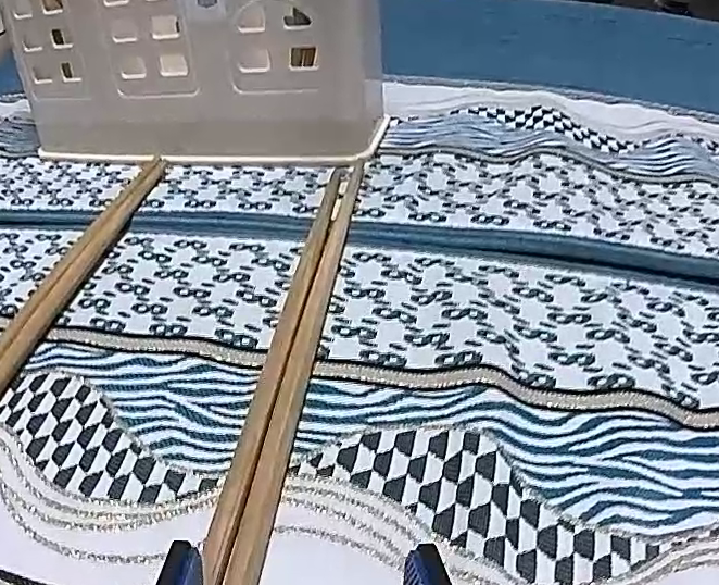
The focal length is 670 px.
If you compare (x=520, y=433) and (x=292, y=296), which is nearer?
(x=520, y=433)

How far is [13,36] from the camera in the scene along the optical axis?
0.301m

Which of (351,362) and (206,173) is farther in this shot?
(206,173)

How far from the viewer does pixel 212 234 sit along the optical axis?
0.274m

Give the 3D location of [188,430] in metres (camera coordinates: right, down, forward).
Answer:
(-0.051, 0.041, 0.193)

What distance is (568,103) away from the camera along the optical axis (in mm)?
365

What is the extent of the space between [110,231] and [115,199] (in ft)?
0.088

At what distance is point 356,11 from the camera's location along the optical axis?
270 millimetres

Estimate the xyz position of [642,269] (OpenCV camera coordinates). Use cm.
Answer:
(11.2, -1.2, 24.8)

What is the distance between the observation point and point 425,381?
20.6 centimetres

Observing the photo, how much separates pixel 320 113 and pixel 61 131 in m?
0.149

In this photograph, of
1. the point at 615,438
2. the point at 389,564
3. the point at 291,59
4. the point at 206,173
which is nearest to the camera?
the point at 389,564

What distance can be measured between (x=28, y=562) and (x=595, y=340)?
7.47 inches

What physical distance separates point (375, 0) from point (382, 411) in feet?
0.624

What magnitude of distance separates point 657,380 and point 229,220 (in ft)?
0.585

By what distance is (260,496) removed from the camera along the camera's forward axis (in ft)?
0.556

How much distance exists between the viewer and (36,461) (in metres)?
0.185

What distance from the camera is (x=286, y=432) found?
186mm

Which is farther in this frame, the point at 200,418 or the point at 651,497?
the point at 200,418

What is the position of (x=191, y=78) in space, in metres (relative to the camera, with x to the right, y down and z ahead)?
(-0.075, -0.101, 0.294)

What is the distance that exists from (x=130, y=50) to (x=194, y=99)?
40 millimetres

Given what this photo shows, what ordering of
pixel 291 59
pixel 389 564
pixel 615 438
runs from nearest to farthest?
pixel 389 564 → pixel 615 438 → pixel 291 59

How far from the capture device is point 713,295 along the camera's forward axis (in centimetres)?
23.6
